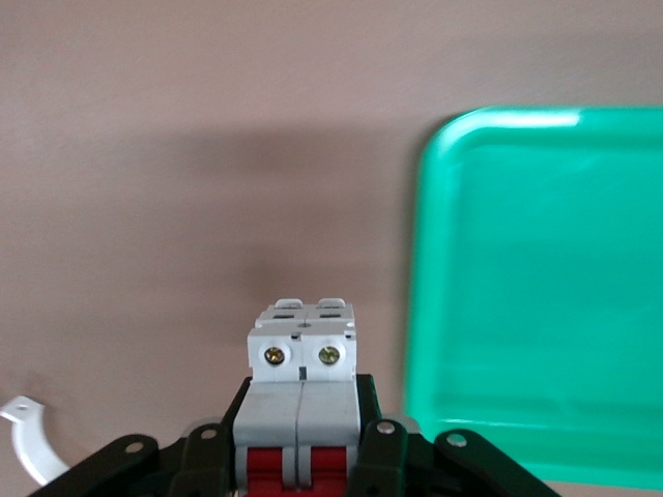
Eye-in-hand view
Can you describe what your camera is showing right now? My black gripper is at the bottom of the view, with a pale grey and red circuit breaker between its fingers. A shiny green tray lies to the right on a plain pinkish-beige surface, and a curved white strip shows at the lower left.
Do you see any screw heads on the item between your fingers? Yes, two screw heads are visible on it.
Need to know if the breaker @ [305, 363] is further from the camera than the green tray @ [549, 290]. no
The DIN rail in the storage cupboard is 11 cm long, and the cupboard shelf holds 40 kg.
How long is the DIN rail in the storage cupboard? The DIN rail in the storage cupboard is 11 cm long.
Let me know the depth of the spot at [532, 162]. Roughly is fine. 26 centimetres
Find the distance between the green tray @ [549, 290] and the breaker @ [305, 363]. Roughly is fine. 22 centimetres
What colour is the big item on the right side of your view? It is bright green.
